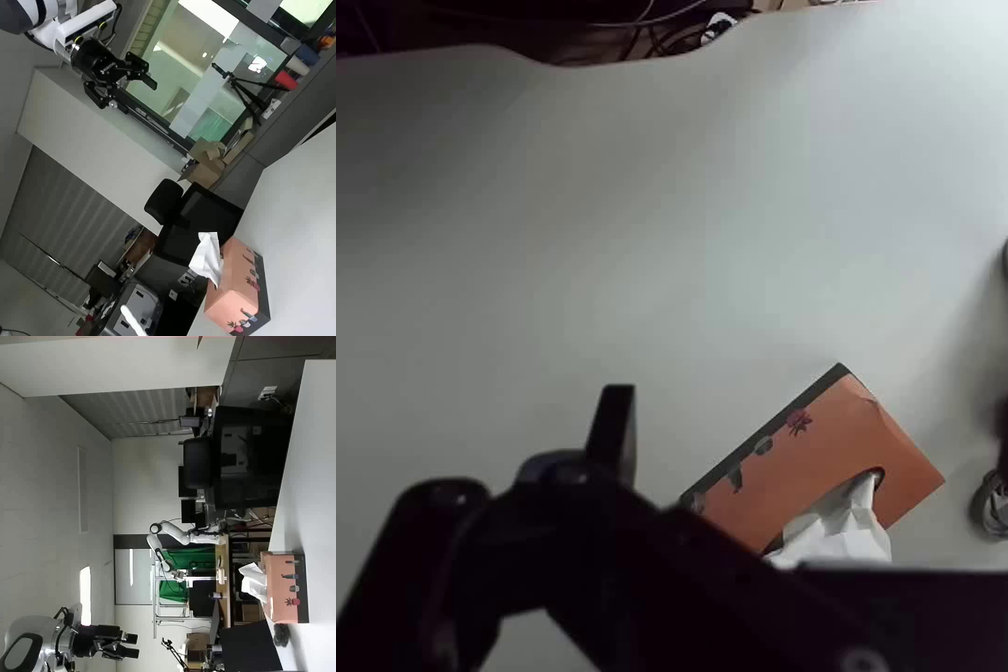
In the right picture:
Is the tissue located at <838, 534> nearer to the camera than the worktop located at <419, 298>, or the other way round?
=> The tissue is nearer.
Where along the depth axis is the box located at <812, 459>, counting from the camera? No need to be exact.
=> The camera is 64 cm from the box located at <812, 459>.
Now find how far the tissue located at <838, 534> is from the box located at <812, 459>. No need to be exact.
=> My estimate is 7 cm.
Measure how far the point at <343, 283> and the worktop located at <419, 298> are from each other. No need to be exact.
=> My estimate is 7 cm.
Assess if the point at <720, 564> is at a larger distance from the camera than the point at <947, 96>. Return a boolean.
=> False
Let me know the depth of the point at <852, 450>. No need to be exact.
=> The depth is 64 cm.
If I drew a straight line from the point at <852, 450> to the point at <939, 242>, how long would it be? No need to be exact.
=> Somewhere around 25 cm.
